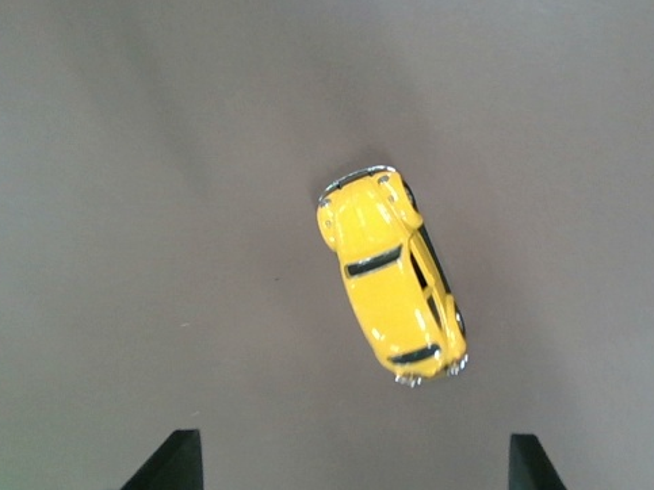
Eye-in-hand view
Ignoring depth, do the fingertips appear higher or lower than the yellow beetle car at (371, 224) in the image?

Lower

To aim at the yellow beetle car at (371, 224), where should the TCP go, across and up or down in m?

Right by 0.001 m, up by 0.064 m

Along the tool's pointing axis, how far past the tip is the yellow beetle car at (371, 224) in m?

0.088 m

